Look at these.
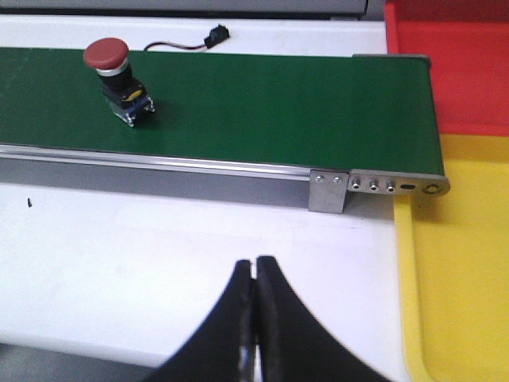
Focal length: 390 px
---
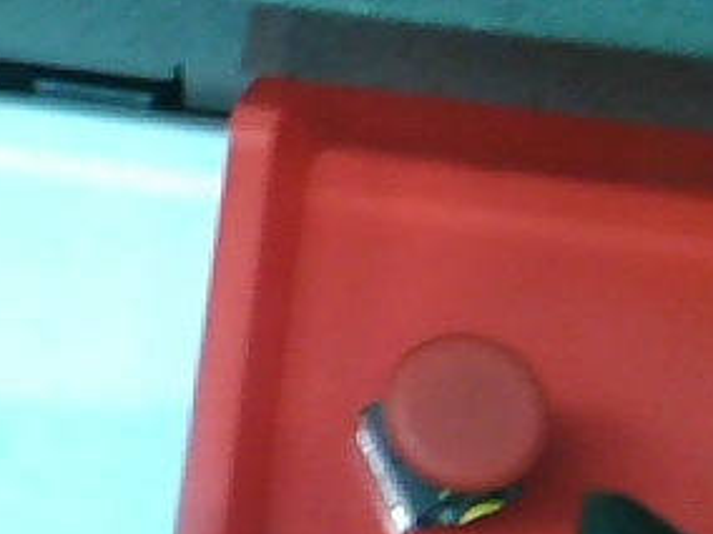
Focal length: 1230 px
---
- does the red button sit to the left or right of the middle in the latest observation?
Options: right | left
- right
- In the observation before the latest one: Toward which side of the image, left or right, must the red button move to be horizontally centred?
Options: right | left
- right
